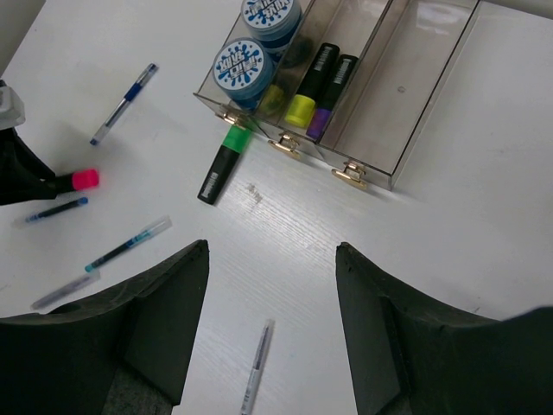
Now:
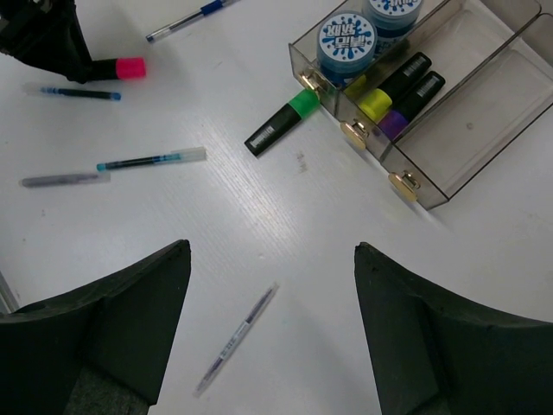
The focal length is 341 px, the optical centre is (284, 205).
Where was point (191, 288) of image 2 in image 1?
[196, 352]
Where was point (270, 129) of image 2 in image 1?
[215, 175]
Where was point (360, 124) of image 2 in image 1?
[286, 137]
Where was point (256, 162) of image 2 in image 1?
[214, 210]
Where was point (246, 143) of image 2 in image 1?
[199, 196]
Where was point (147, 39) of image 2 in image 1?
[91, 143]
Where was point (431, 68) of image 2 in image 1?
[341, 52]
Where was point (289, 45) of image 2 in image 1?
[195, 95]
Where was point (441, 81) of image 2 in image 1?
[354, 60]
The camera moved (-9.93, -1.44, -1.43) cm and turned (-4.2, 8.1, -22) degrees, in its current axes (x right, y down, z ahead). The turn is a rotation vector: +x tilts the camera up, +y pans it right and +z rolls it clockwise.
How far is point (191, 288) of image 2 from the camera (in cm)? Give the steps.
Same point in image 1: (196, 352)
Lens distortion: small
Without the rotation = (196, 352) rotated by (4.2, -8.1, 22) degrees = (100, 277)
Disparity in x = 100 - 191 = -91 px
Pixels from centre = 100 - 284 = -184 px
Depth = (focal length * move right - pixels from centre * move ahead) / disparity = (341 * (-9.93) - (-184) * (-1.43)) / (-91) = (-3386.13 - 263.12) / (-91) = -3649.25 / (-91) = 40.1 cm
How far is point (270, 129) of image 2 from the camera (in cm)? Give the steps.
Same point in image 1: (215, 175)
Lens distortion: small
Without the rotation = (215, 175) rotated by (4.2, -8.1, 22) degrees = (185, 114)
Disparity in x = 185 - 270 = -85 px
Pixels from centre = 185 - 284 = -99 px
Depth = (focal length * move right - pixels from centre * move ahead) / disparity = (341 * (-9.93) - (-99) * (-1.43)) / (-85) = (-3386.13 - 141.57) / (-85) = -3527.7 / (-85) = 41.5 cm
